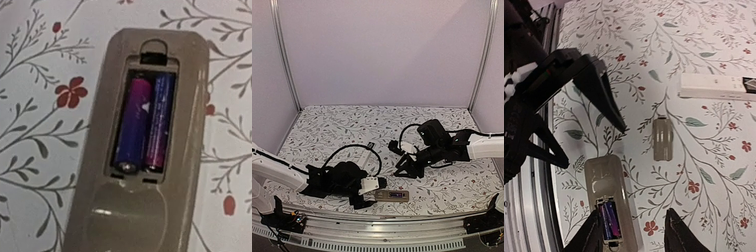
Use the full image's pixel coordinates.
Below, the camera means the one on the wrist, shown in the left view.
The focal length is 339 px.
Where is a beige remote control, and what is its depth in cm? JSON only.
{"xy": [132, 227], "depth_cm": 12.2}
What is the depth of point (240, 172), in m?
0.136
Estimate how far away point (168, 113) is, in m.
0.133
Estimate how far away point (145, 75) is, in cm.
14.1
